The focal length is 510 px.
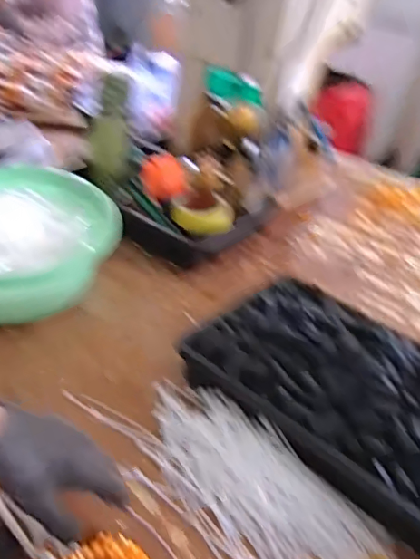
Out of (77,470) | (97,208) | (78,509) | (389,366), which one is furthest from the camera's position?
(97,208)

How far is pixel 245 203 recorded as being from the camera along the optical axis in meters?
0.954

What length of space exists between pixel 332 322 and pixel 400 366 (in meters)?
0.092

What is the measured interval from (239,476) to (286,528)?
0.066 m

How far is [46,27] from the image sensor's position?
1.881m

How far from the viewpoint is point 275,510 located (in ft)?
1.691

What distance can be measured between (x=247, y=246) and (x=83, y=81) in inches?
29.90

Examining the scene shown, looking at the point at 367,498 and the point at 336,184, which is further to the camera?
the point at 336,184

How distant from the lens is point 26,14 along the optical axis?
1824 millimetres

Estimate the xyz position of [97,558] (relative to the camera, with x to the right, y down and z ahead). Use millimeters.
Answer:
(-98, 244, 417)

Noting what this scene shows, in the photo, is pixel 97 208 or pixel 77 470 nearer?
pixel 77 470

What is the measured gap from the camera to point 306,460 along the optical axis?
1.811 ft

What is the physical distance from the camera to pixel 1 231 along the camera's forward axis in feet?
2.343

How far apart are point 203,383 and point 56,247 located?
28.1 cm

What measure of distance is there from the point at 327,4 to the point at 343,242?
0.398 meters

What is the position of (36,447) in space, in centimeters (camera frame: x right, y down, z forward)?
(-13.8, 13.5, 38.2)

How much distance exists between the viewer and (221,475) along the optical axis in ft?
1.753

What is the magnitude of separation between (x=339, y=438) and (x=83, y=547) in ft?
0.931

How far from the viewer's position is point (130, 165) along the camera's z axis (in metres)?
0.953

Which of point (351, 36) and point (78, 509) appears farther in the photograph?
point (351, 36)

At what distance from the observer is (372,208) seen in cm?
112.2

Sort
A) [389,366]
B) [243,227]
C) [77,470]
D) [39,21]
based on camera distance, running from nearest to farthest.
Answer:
[77,470] < [389,366] < [243,227] < [39,21]

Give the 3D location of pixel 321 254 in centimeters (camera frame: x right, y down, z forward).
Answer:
(18.7, -3.9, 94.5)
